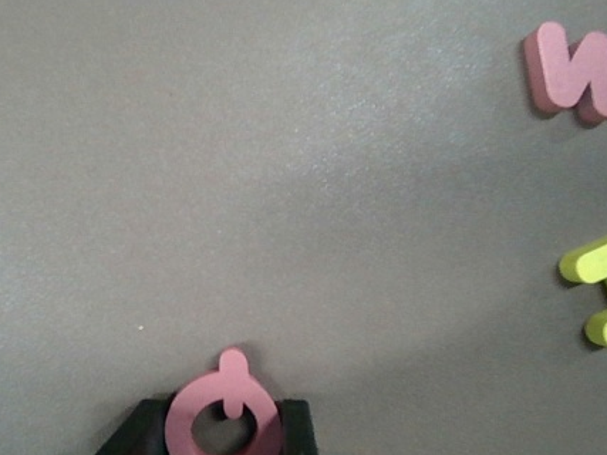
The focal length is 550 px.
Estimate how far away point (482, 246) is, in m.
0.164
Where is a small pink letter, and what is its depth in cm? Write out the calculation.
Location: (583, 76)
Edge pixels: (577, 107), (593, 32)
Span in the image = √((593 − 577)² + (107 − 32)²) = 77 px
True span ≈ 2.2 cm
Depth = focal length × true span / span in the image = 550 × 2.2 / 77 = 15.7 cm
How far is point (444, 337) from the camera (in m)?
0.162
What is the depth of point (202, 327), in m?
0.158
